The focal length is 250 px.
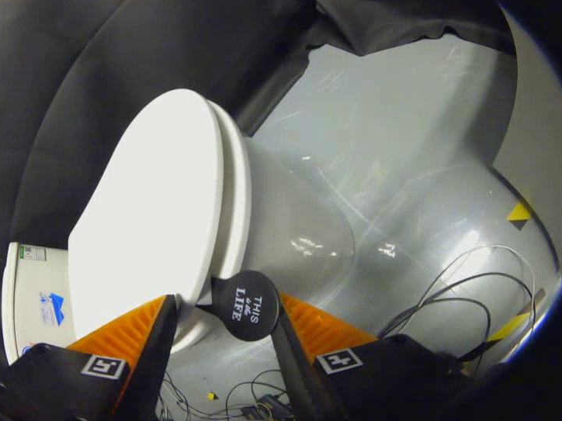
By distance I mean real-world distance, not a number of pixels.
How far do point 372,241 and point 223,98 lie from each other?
59.5 centimetres

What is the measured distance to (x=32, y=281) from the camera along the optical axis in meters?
0.309

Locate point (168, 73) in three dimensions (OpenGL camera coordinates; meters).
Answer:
(-0.269, 0.407, -0.515)

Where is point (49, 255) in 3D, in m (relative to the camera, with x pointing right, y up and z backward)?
(-0.503, -0.132, -0.386)

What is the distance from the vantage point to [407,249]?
483mm

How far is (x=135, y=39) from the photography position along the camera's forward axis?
39.8cm

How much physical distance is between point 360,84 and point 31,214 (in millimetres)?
1075

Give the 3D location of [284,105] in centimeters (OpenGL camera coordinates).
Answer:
(2.5, 37.1, -73.6)

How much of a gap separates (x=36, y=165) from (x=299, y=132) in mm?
755

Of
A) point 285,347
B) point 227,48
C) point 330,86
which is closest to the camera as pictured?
point 285,347

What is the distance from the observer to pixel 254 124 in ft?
2.612

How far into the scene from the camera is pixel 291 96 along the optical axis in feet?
2.369

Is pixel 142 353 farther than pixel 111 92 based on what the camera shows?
No

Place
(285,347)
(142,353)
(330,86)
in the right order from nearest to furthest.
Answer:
(142,353)
(285,347)
(330,86)

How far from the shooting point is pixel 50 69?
12.14 inches

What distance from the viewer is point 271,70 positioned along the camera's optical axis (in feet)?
2.258

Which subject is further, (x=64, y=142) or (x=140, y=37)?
(x=64, y=142)

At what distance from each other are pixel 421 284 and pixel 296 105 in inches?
25.05

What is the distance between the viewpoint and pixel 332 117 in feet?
2.090

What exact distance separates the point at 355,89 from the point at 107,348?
2.432ft

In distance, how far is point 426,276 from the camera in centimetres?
44.4

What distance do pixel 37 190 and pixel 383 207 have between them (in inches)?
36.14
